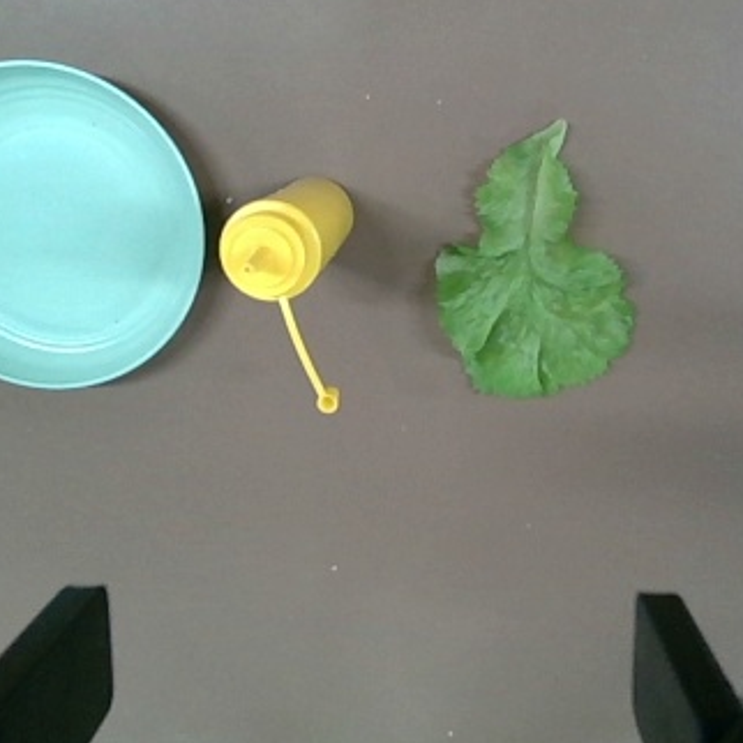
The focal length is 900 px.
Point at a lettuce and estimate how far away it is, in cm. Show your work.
Pixel: (534, 278)
Edge pixels: (485, 176), (567, 389)
Apparent span = √((567 - 485)² + (389 - 176)²) = 228 px
Actual span ≈ 14.4 cm
Distance = focal length × actual span / apparent span = 900 × 14.4 / 228 = 56.8 cm
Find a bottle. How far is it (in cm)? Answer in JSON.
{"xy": [287, 241], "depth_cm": 40.1}
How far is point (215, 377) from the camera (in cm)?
57.4
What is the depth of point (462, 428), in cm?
57.9
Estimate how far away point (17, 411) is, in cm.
58.3
